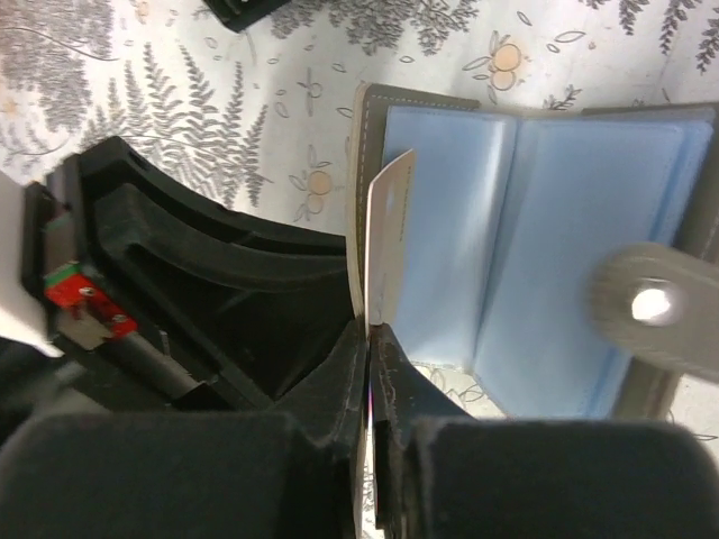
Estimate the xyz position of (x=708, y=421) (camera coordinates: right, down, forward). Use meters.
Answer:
(0.115, 0.050, 0.155)

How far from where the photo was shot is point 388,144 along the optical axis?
14.2 centimetres

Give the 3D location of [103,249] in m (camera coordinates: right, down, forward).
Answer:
(-0.056, -0.004, 0.107)

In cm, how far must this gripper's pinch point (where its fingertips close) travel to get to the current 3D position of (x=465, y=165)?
6.2

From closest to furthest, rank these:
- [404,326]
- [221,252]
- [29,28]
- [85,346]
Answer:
[85,346], [221,252], [404,326], [29,28]

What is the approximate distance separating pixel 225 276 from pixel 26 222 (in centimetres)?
4.9

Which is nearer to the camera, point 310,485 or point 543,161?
point 310,485

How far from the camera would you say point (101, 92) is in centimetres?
30.2

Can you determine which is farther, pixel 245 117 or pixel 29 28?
pixel 29 28

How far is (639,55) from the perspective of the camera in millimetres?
156

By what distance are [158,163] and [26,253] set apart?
18.4 centimetres

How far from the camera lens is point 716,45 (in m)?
0.146

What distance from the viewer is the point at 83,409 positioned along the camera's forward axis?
12.5 cm

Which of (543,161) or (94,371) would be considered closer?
(94,371)

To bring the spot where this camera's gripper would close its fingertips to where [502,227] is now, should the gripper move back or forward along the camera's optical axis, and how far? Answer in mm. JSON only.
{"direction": "forward", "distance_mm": 19}

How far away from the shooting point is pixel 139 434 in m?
0.033

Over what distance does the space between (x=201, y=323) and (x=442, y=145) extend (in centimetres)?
8.8

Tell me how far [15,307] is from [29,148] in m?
0.315

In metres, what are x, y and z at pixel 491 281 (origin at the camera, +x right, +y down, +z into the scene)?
(0.048, 0.004, 0.177)

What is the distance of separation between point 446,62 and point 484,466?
0.186 metres

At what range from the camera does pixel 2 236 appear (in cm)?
10.8

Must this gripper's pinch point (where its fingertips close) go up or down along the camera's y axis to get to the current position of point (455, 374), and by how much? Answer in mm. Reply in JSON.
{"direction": "down", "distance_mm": 23}

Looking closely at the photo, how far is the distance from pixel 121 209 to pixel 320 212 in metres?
0.121

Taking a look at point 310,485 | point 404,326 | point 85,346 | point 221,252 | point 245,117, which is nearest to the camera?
point 310,485

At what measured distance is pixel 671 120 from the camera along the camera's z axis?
117 millimetres

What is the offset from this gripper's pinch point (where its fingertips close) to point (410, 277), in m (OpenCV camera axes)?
(0.015, -0.017, 0.021)

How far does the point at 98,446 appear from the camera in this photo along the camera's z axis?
3.3 centimetres
